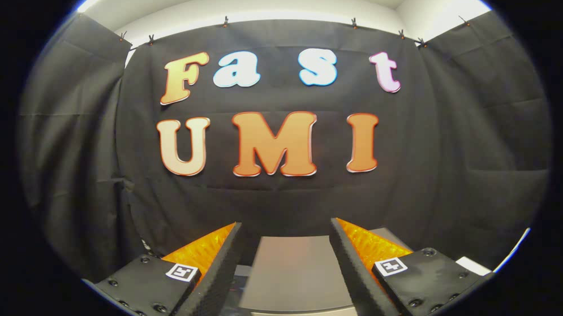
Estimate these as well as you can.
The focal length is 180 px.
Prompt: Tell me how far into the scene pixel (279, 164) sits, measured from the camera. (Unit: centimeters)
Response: Roughly 74.5 cm from the viewpoint.

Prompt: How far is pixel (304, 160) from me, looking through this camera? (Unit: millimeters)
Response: It's about 740 mm away.

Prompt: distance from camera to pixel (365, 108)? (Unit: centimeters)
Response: The camera is 71.1 cm from pixel (365, 108).

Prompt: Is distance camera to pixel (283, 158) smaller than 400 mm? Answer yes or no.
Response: No

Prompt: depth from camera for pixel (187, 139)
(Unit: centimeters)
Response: That's 74.7 cm.

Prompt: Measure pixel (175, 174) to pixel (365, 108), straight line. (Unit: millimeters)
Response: Close to 945 mm.

